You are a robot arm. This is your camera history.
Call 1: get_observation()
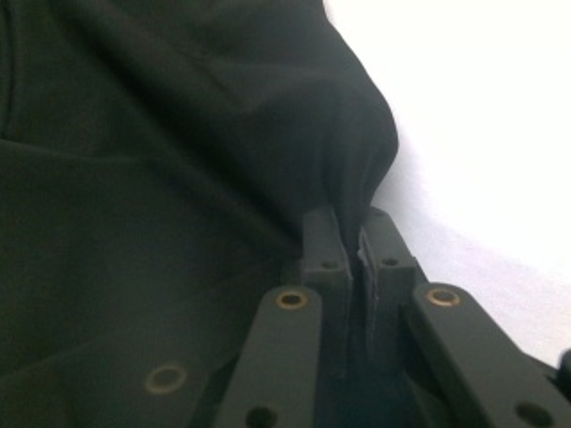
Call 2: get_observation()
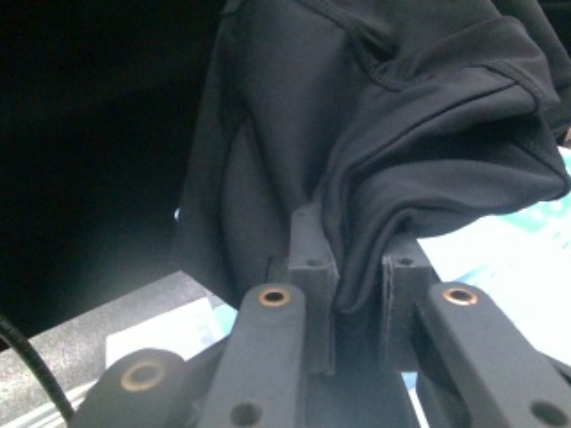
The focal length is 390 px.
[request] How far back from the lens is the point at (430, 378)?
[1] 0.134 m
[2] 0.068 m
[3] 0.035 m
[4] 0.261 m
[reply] [2] 0.068 m
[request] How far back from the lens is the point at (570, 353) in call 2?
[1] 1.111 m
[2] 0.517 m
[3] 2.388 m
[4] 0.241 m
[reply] [4] 0.241 m
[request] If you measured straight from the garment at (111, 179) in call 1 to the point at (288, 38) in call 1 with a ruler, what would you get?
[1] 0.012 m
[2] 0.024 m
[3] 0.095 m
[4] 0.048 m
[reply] [3] 0.095 m
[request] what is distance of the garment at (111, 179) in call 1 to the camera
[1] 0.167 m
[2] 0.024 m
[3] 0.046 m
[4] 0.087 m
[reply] [1] 0.167 m
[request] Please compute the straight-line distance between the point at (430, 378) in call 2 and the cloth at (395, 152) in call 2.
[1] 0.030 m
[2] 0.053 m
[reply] [2] 0.053 m
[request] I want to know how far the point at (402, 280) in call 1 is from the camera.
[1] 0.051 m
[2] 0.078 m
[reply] [2] 0.078 m
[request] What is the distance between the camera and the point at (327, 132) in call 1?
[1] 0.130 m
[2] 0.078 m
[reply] [1] 0.130 m
